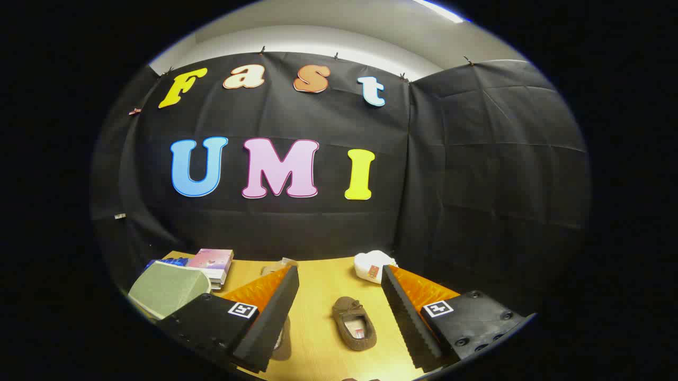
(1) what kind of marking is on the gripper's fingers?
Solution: black and white square markers
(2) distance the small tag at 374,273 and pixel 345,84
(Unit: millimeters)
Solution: 1106 mm
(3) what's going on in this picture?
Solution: a fisheye view shows a two-fingered gripper over a wooden table with a brown shoe and some other items, in front of a black curtain with colorful letters.
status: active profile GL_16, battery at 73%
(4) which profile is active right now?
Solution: the active profile is GL_16.
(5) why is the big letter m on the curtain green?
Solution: it's not green, the m is a pinkish purple.
